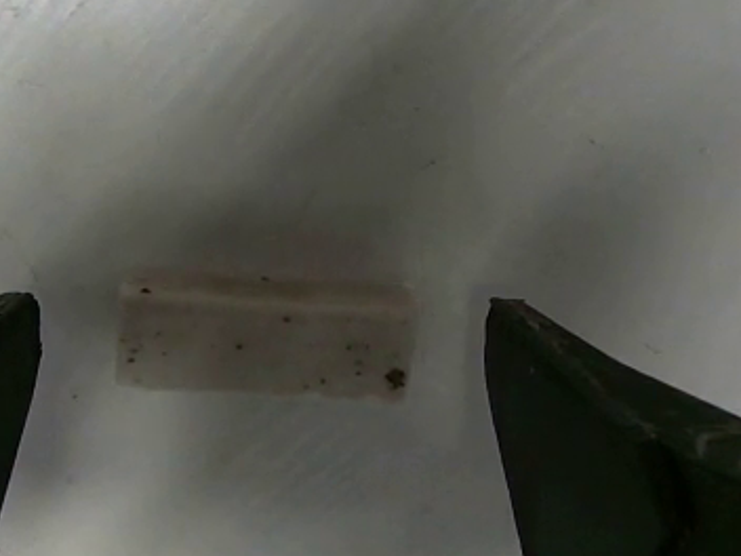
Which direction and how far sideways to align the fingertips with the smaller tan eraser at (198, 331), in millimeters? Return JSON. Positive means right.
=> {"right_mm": -10}
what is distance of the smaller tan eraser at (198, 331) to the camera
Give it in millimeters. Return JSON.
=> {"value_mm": 148}
